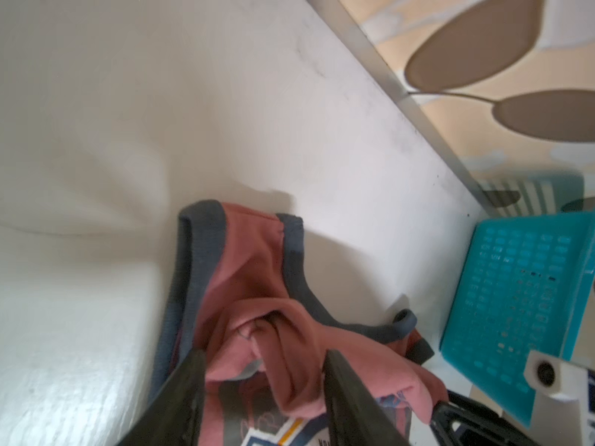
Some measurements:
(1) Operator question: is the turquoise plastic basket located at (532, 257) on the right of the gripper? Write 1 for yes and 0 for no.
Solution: 1
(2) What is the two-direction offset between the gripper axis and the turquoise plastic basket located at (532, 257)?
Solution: Right by 315 millimetres, then down by 77 millimetres.
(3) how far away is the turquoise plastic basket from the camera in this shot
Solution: About 291 millimetres.
